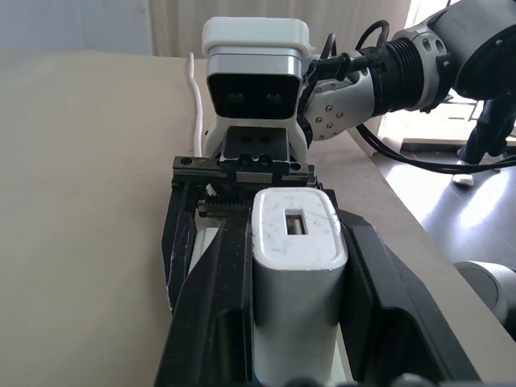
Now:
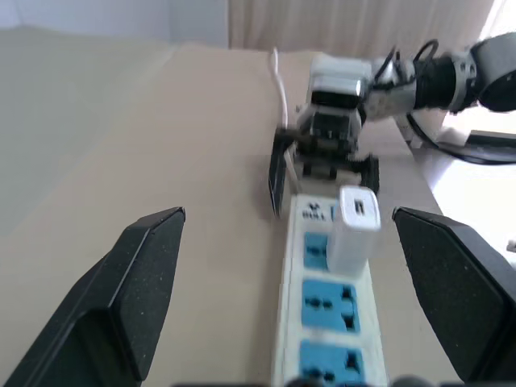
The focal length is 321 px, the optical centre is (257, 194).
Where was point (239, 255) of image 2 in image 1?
[109, 354]
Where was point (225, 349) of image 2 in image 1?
out of view
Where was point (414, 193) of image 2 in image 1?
[377, 207]
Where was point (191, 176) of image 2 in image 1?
[52, 216]
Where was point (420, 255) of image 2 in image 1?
on the gripper
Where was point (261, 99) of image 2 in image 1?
[175, 106]
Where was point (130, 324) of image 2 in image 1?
on the gripper
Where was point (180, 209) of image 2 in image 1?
on the gripper
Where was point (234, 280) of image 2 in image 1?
out of view
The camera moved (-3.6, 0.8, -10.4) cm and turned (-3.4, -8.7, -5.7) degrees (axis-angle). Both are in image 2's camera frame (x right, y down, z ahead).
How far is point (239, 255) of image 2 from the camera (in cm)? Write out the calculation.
Same point in image 1: (109, 354)
Lens distortion: small
With the camera's turn undone = (109, 354) rotated by (3.4, 8.7, 5.7) degrees = (155, 311)
Shift in x = 155 − 239 = -84 px
Pixels from centre = 155 − 257 = -102 px
Depth = (focal length × move right − pixels from centre × move ahead) / shift = (321 × (-3.6) − (-102) × (-10.4)) / (-84) = (-1155.6 − 1060.8) / (-84) = -2216.4 / (-84) = 26.4 cm
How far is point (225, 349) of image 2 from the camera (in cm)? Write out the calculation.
Same point in image 1: out of view, so can't triangulate
Depth ≈ 19.8 cm
